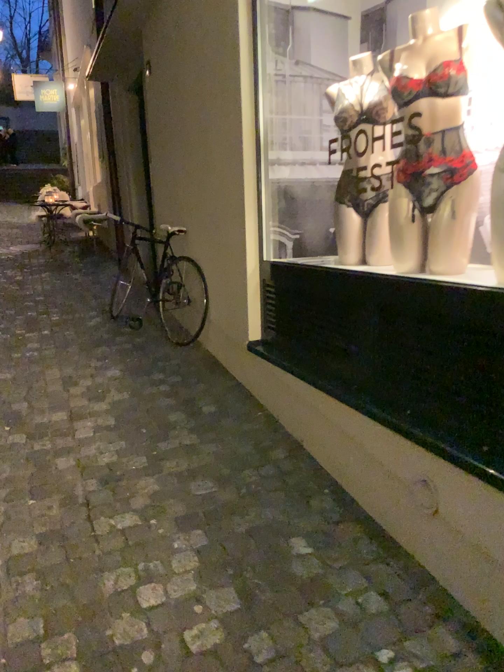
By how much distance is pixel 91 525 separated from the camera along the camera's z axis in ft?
6.84

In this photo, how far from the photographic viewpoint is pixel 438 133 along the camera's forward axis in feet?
6.61

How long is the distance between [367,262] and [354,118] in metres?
0.66

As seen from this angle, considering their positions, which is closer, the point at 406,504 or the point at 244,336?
the point at 406,504

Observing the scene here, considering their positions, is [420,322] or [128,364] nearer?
[420,322]

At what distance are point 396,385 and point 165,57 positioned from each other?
365cm

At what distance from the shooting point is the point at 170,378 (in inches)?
139

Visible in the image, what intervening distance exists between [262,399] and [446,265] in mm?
1321

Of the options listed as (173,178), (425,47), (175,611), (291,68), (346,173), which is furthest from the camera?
(173,178)

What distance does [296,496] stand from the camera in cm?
223

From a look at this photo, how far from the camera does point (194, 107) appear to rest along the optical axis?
379 cm

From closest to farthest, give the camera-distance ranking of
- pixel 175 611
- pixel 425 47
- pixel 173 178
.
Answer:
1. pixel 175 611
2. pixel 425 47
3. pixel 173 178

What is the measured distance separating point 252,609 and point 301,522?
447 mm

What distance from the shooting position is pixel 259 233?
120 inches

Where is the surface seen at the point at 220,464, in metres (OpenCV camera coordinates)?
(-0.14, 0.61, 2.49)

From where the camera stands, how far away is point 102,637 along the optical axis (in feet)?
5.25

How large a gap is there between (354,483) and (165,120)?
3.51m

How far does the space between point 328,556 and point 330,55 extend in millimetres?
2554

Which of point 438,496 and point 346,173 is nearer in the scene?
point 438,496

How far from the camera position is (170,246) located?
454cm

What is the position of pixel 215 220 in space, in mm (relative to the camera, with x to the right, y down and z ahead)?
(-225, -683, 3508)

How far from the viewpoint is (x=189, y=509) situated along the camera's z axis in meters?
2.17

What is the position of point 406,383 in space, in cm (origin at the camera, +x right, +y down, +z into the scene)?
(54, 19, 192)
